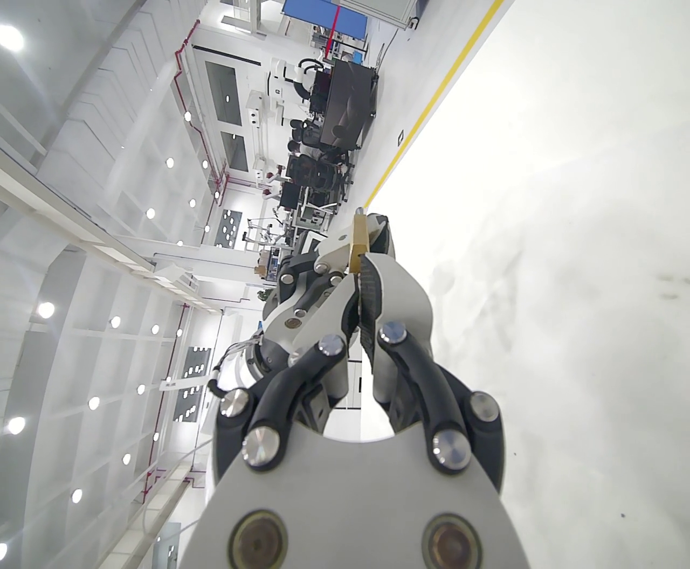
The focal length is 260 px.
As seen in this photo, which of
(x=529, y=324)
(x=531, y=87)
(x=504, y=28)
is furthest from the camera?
(x=504, y=28)

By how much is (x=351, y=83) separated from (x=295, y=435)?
4094 millimetres

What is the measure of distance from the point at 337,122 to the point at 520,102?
149.32 inches

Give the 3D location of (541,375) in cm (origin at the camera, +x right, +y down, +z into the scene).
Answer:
(14.2, 7.7, 18.6)

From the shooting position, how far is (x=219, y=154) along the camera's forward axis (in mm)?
5879

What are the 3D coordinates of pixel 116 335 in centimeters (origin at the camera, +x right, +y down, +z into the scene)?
(-361.7, 99.1, 373.4)

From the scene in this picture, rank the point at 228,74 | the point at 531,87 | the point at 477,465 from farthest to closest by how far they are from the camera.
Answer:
the point at 228,74, the point at 531,87, the point at 477,465

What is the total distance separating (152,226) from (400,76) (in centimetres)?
434.5

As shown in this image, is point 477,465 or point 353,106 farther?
point 353,106

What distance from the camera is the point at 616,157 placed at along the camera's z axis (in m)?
0.154

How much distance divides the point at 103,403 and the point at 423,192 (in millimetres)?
5412

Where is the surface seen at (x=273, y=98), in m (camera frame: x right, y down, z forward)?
(-1.088, -2.468, 3.580)

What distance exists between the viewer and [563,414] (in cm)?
16.7

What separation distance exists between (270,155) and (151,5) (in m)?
2.932

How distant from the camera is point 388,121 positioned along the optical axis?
9.336 feet

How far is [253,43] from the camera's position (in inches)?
167.78

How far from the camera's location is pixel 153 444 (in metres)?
4.753

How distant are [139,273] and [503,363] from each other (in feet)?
16.650

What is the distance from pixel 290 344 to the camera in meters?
0.201

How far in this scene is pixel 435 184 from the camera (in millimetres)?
367

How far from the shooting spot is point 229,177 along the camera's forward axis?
246.19 inches

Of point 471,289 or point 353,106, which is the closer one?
point 471,289

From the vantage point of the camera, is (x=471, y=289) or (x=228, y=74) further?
(x=228, y=74)
